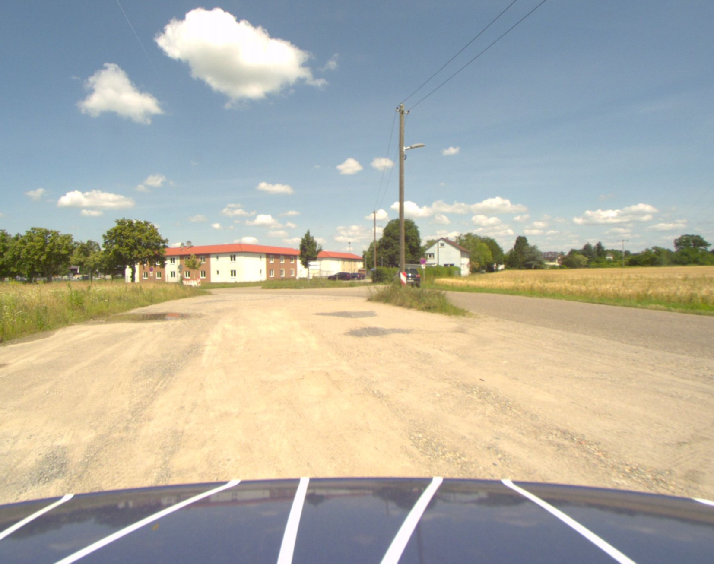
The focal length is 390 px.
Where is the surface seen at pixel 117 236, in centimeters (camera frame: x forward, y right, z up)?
(5050, -3348, 636)

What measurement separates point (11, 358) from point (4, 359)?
0.16 metres

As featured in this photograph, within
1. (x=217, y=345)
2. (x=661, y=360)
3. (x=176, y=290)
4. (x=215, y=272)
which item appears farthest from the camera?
(x=215, y=272)

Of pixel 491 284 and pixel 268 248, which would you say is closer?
pixel 491 284

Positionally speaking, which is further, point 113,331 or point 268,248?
point 268,248

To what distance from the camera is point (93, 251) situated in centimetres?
5595

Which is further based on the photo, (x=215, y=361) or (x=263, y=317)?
(x=263, y=317)

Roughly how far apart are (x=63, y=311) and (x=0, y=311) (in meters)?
2.68

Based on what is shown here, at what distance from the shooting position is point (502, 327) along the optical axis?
35.4 ft

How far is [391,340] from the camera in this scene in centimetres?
908

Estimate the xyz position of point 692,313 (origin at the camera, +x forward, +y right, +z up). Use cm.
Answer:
(1223, 907, -87)

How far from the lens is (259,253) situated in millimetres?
71920

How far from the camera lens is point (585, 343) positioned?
8.47 meters

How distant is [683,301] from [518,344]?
8589 mm

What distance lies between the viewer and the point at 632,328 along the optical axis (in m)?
9.92

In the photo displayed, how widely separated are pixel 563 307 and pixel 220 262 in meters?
64.5

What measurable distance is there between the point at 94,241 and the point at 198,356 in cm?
6236

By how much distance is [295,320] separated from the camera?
12836 millimetres

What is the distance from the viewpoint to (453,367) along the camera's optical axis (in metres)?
6.72

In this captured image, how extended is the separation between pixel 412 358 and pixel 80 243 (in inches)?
2550

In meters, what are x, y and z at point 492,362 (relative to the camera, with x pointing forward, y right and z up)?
(7.07, 2.22, -1.37)

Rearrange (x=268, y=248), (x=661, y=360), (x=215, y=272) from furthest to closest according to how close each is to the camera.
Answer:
1. (x=268, y=248)
2. (x=215, y=272)
3. (x=661, y=360)

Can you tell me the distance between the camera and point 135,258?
48929 mm
